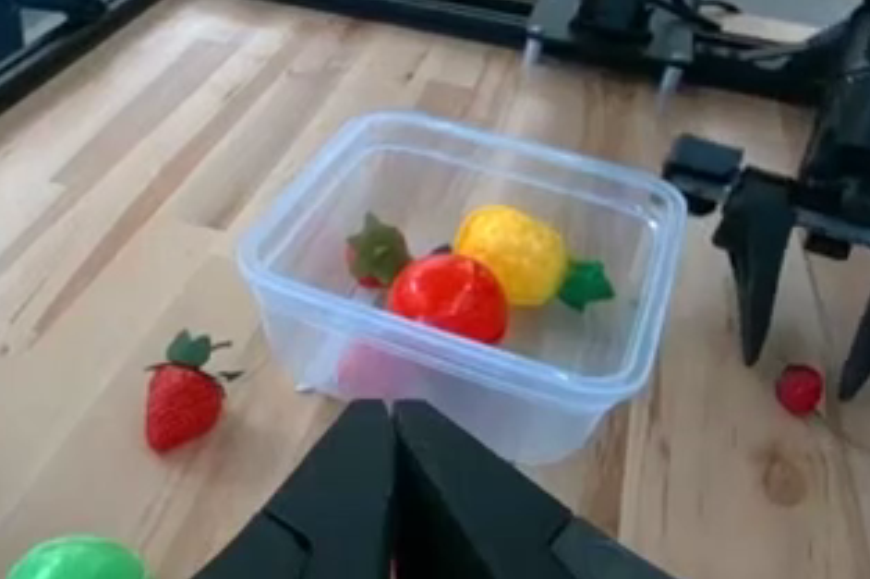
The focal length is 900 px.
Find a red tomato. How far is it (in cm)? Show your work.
Position in the image: (447, 295)
Endpoints: (398, 275), (509, 311)
Size in the image = sqrt((509 - 398)**2 + (311 - 275)**2) = 117 px
True size ~ 5.1 cm
Distance = focal length * true size / size in the image = 900 * 5.1 / 117 = 39.2 cm
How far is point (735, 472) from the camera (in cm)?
38.0
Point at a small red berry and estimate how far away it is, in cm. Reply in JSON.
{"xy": [799, 383], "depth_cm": 40.7}
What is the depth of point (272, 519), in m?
0.074
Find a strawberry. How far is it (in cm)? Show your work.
Position in the image: (184, 405)
Endpoints: (155, 449), (210, 340)
Size in the image = sqrt((210 - 155)**2 + (449 - 340)**2) = 122 px
True size ~ 5.3 cm
Distance = focal length * true size / size in the image = 900 * 5.3 / 122 = 39.1 cm
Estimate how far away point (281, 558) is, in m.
0.067
